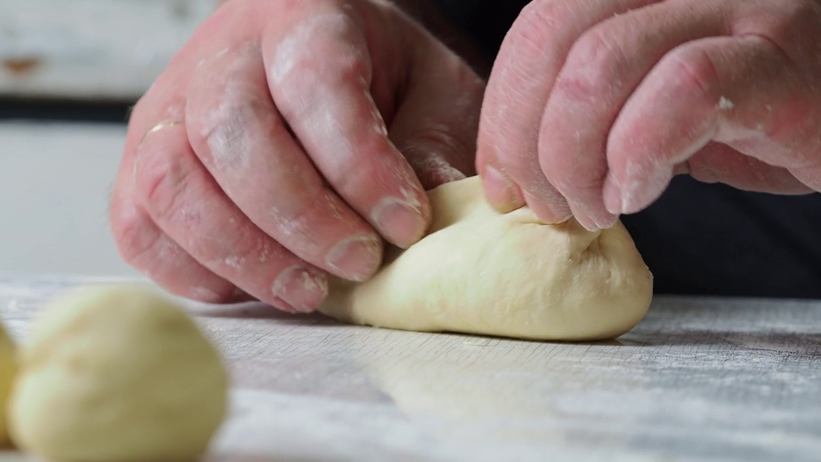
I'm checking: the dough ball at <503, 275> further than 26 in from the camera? no
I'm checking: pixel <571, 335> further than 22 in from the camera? no
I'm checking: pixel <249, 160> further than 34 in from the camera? no
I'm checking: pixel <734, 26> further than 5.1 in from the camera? yes
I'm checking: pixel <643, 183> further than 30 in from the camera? no
